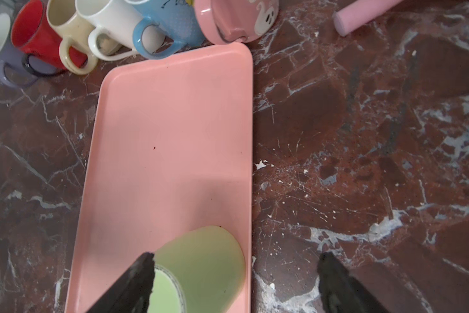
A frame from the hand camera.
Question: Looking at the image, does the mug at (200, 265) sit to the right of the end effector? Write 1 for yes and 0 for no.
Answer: 0

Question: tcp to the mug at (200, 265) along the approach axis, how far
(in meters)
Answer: approximately 0.055 metres

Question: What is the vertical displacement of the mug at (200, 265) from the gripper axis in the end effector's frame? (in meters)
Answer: down 0.080 metres

